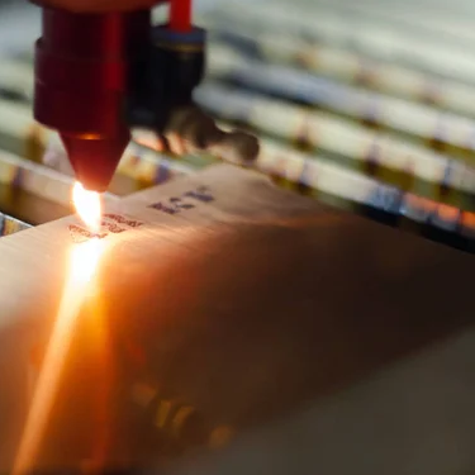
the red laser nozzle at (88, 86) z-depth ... 18 in
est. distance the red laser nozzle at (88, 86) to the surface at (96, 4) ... 1 in
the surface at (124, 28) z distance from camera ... 18 in
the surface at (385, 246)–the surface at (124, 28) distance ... 5 in
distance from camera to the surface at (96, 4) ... 18 in
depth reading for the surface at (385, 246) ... 22 in
